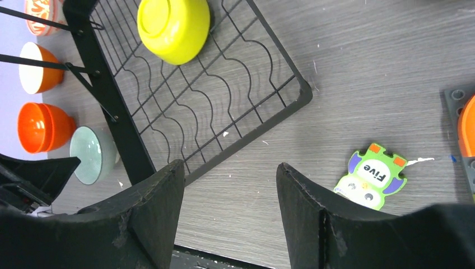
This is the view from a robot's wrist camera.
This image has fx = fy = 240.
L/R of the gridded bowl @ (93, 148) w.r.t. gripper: left
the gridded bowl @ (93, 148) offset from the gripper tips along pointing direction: 20.1 centimetres
